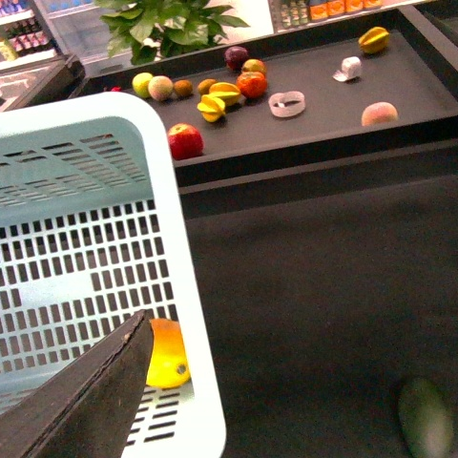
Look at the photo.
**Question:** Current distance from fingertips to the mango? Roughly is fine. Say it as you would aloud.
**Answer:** Thirty centimetres

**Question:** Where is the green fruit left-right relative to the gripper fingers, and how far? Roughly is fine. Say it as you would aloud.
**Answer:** Right by seventeen centimetres

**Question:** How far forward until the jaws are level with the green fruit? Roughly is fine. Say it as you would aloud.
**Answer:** Nineteen centimetres

